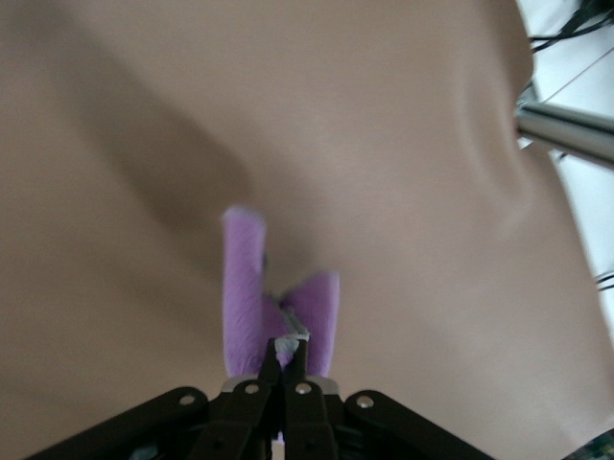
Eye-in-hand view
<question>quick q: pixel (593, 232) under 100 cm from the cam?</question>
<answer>Yes</answer>
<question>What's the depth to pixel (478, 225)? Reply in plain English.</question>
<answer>Approximately 58.9 cm.</answer>
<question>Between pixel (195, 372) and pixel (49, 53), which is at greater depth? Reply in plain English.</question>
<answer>Pixel (195, 372) sits farther back.</answer>
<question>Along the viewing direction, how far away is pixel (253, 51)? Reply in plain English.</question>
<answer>Estimated at 38.7 cm.</answer>
